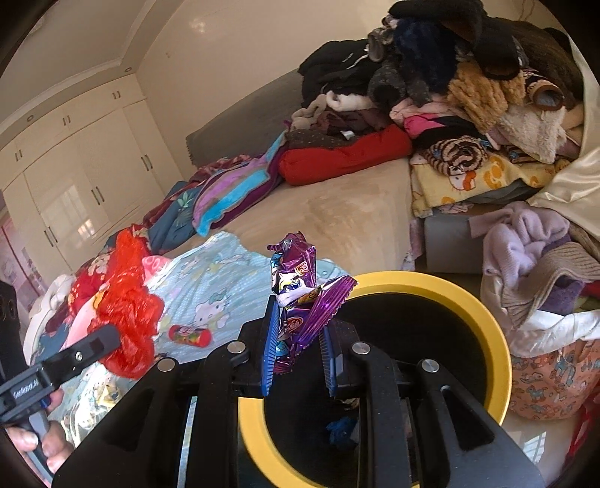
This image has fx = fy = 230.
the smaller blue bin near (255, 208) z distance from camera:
Not in the image
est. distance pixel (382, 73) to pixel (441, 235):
23.3 inches
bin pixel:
(483, 330)
